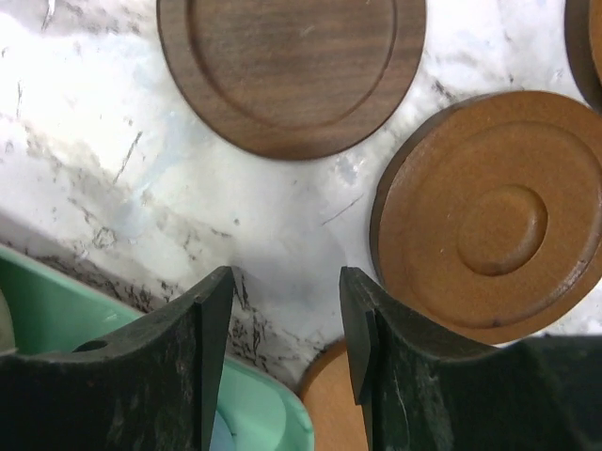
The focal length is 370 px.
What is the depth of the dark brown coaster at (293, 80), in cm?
12.7
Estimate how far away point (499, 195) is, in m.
0.15
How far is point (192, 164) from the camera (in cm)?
13.8
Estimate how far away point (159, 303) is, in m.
0.15
